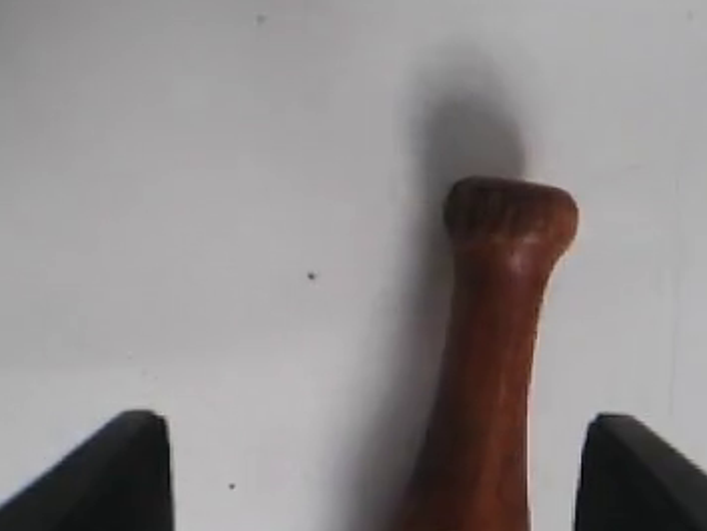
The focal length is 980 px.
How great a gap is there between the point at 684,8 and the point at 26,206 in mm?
134

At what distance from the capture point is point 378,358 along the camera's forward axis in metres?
0.19

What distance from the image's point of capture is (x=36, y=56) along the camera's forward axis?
17.0 centimetres

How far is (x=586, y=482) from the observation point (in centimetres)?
10.8

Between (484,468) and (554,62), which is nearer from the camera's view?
(484,468)

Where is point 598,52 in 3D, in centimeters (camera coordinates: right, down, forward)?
(4.9, -4.3, 19.7)

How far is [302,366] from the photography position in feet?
0.61

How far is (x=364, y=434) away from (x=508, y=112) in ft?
0.23

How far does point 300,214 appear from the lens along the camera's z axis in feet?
0.60

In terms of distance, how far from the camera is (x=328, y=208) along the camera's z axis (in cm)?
18.5

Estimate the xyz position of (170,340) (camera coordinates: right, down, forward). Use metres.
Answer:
(-0.033, 0.014, 0.180)

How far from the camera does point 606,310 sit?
0.662ft

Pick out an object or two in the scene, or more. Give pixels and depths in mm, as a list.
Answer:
- shaft (478, 498): 170 mm

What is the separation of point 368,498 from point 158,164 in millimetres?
76

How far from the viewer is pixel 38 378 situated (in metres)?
0.17

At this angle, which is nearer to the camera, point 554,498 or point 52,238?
point 52,238

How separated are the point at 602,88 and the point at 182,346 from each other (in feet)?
0.32
